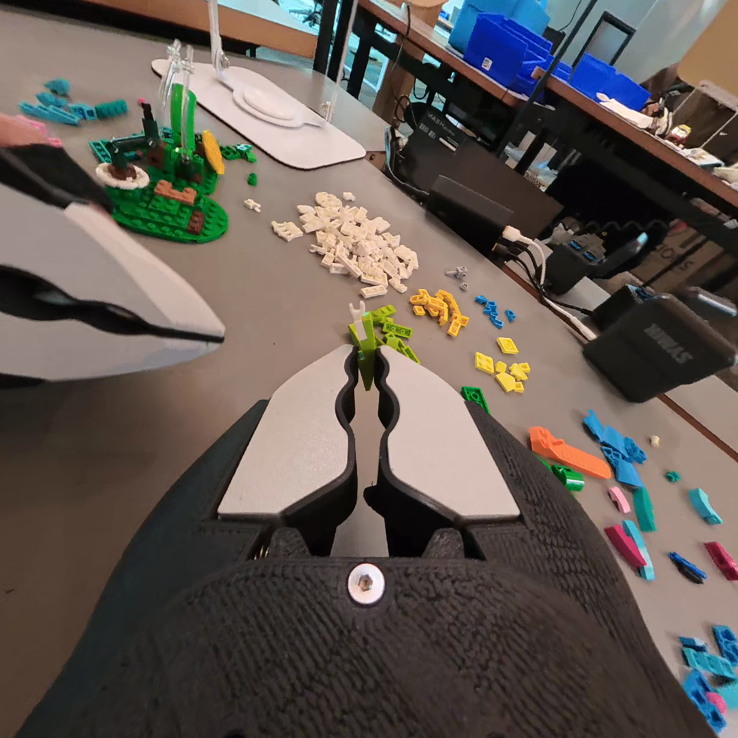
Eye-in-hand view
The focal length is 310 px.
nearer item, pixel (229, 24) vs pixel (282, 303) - pixel (282, 303)
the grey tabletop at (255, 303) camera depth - 21.1 centimeters
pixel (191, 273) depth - 20.5 centimeters
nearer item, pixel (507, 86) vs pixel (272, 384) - pixel (272, 384)
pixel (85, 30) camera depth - 34.5 centimeters
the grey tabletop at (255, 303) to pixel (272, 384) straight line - 6.5 centimeters
